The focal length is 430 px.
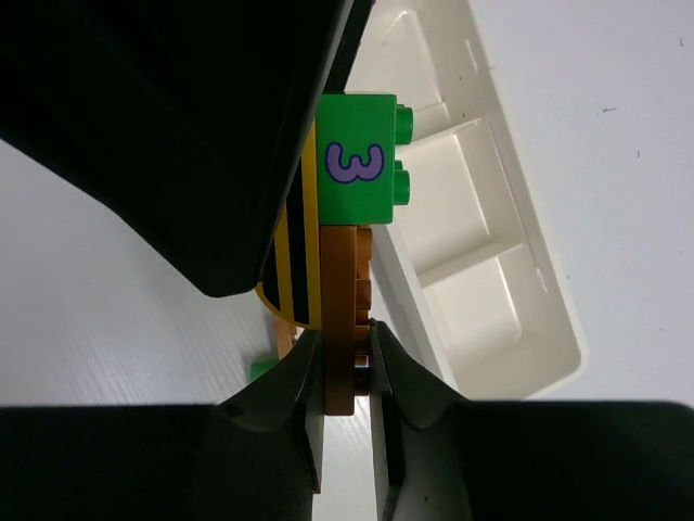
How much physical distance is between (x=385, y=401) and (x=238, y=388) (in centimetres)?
23.0

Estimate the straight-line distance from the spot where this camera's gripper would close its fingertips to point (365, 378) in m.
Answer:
0.024

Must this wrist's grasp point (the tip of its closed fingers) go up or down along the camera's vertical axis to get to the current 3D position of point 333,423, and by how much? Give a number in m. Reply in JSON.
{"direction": "down", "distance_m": 0.091}

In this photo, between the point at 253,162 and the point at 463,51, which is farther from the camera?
the point at 463,51

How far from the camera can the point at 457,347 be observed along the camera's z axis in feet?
1.042

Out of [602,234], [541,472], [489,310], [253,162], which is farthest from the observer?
[602,234]

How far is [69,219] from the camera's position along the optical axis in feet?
0.840

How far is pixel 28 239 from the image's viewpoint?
0.826 ft

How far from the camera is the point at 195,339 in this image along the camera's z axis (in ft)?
0.910

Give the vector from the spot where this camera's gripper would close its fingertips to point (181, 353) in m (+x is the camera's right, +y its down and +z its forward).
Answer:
(-0.110, 0.035, 0.127)

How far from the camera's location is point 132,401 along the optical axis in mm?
271

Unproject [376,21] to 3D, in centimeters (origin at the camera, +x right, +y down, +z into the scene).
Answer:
(1.5, -16.8, 29.0)

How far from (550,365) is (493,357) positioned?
0.142 ft

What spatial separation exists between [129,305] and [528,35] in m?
0.341

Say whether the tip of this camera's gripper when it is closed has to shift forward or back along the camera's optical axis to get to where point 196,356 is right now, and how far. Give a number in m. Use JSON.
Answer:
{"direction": "forward", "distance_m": 0.129}

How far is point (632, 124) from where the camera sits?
34.4 centimetres

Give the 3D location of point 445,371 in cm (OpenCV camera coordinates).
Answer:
(5.4, 6.3, 25.4)

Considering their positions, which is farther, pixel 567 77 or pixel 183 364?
pixel 567 77

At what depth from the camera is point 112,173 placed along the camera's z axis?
69 millimetres

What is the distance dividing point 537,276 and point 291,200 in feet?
0.755

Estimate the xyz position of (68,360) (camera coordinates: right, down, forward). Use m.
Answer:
(-0.177, 0.059, 0.261)

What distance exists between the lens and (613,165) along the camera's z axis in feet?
1.122

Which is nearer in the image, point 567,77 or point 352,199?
point 352,199

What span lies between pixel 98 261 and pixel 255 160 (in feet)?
0.801

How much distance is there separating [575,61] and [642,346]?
0.241 metres

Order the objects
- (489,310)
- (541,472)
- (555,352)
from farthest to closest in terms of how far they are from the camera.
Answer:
(489,310) → (555,352) → (541,472)

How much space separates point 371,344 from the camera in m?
0.117
